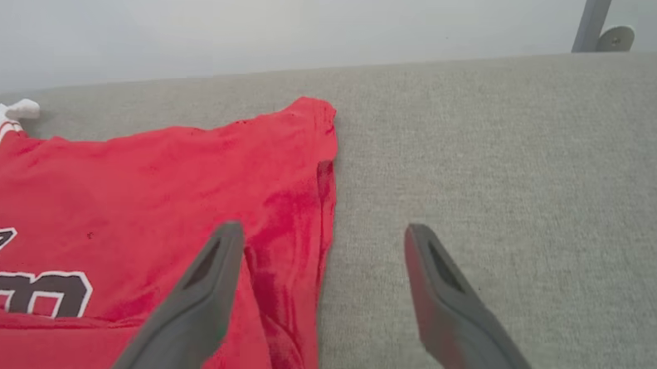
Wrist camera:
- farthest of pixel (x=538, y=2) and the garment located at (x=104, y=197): Pixel (x=538, y=2)
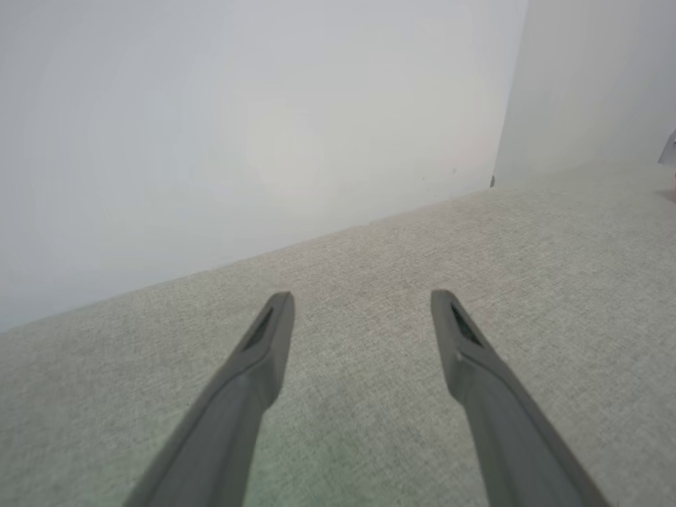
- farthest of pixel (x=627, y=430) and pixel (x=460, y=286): Pixel (x=460, y=286)
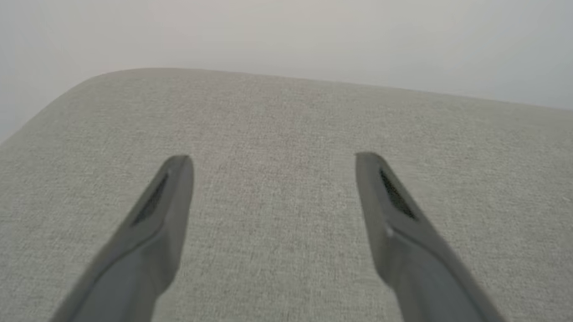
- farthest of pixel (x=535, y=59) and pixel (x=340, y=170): Pixel (x=535, y=59)
